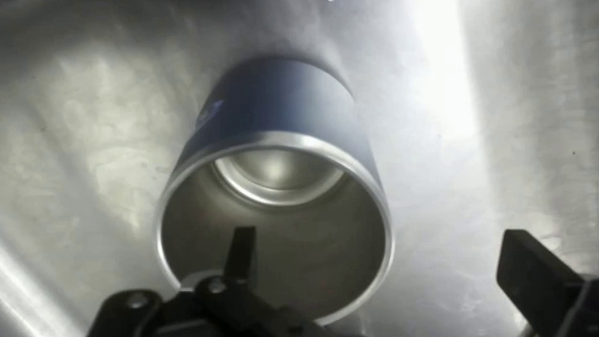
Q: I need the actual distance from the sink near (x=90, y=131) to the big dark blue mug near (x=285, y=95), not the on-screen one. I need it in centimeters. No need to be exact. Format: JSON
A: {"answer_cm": 13}
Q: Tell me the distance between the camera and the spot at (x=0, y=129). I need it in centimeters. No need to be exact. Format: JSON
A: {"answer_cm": 24}
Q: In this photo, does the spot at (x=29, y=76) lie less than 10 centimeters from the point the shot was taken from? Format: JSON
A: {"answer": false}
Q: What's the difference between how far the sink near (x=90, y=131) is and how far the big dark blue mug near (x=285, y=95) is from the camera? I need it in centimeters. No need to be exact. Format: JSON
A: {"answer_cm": 7}
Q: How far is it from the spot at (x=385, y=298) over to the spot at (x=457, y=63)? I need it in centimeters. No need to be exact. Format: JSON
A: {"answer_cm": 16}
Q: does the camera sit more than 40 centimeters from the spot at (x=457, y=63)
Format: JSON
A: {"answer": false}
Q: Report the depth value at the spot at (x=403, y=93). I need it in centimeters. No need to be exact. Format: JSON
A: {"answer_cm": 23}
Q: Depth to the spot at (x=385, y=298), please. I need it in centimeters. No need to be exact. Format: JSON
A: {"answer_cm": 30}
